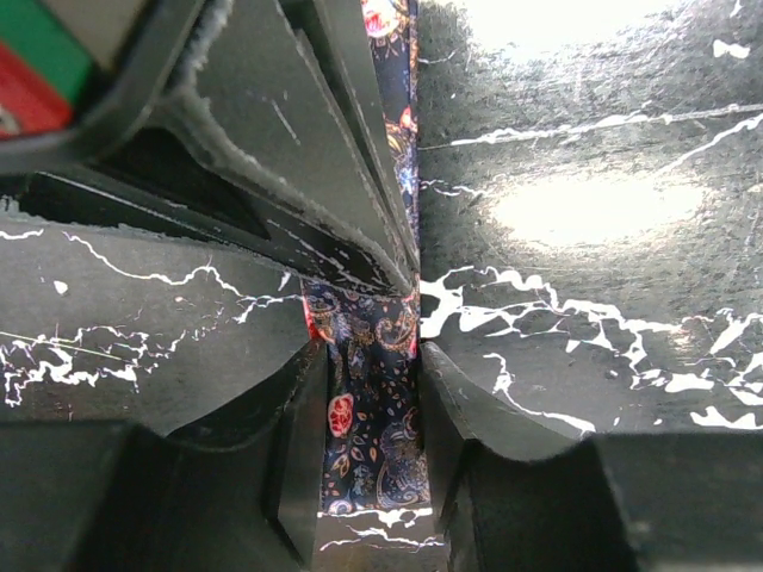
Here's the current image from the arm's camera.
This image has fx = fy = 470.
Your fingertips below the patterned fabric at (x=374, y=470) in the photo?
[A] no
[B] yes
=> [A]
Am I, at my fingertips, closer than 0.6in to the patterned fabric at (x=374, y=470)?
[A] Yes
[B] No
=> [B]
